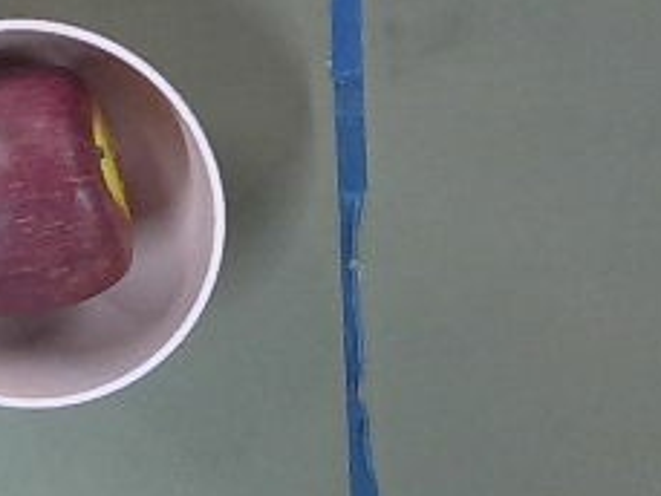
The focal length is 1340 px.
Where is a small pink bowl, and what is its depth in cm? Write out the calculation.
Position in the image: (64, 356)
Edges: (25, 21), (25, 408)
Size in the image = 408 - 21 = 387 px
Real size ~ 11.9 cm
Distance = focal length * real size / size in the image = 1340 * 11.9 / 387 = 41.2 cm
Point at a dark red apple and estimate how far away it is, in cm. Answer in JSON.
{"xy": [1, 168], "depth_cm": 38.7}
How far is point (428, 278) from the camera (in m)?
0.451
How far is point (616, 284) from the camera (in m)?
0.446
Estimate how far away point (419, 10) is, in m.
0.436
